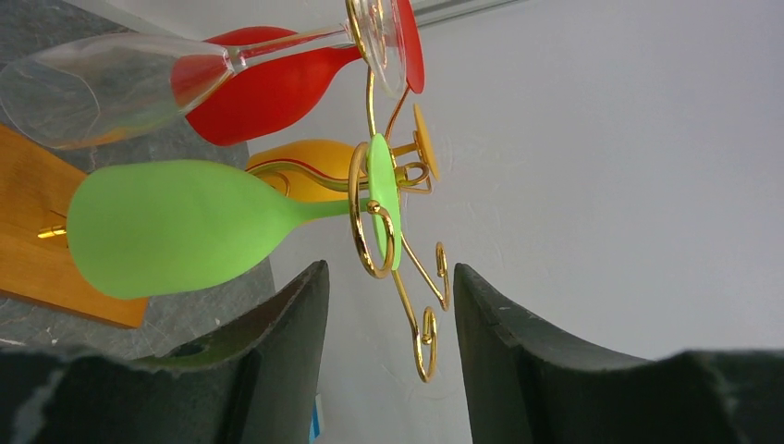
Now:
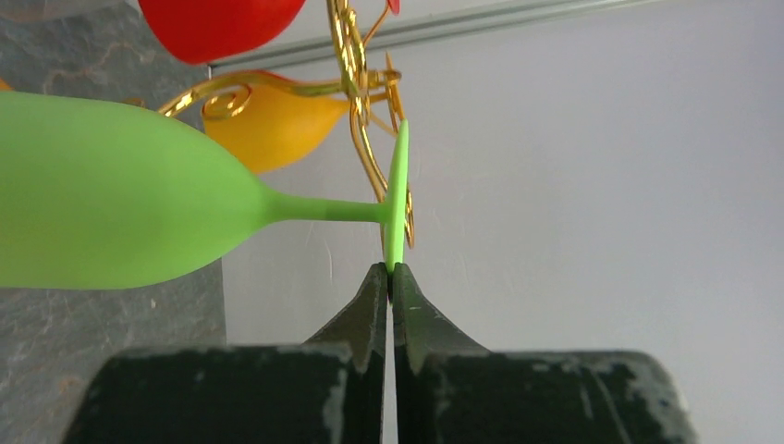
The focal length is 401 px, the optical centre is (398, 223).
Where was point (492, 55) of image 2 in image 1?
[527, 30]
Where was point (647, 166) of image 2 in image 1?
[700, 148]
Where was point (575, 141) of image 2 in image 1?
[619, 123]
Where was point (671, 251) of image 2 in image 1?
[720, 239]
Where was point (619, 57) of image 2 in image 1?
[676, 21]
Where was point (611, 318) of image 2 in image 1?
[650, 306]
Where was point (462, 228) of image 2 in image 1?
[498, 220]
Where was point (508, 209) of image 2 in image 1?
[545, 200]
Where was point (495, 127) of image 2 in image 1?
[531, 112]
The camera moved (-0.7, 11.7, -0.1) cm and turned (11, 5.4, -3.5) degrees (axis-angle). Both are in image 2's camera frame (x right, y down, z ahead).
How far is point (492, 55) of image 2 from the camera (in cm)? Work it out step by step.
In image 1: (527, 30)
Lens distortion: small
With the camera's turn undone = (527, 30) rotated by (-11, -5.4, 3.5) degrees = (488, 127)
Disparity in y = 127 - 55 = 72 px
Pixels from centre = 127 - 223 = -96 px
Depth = (focal length * move down - pixels from centre * move ahead) / disparity = (401 * 11.7 - (-96) * (-0.1)) / 72 = (4691.7 - 9.6) / 72 = 4682.1 / 72 = 65.0 cm
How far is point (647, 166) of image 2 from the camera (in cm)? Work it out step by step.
In image 1: (700, 148)
Lens distortion: small
With the camera's turn undone = (700, 148) rotated by (-11, -5.4, 3.5) degrees = (643, 244)
Disparity in y = 244 - 166 = 78 px
Pixels from centre = 244 - 223 = 21 px
Depth = (focal length * move down - pixels from centre * move ahead) / disparity = (401 * 11.7 - 21 * (-0.1)) / 78 = (4691.7 - (-2.1)) / 78 = 4693.8 / 78 = 60.2 cm
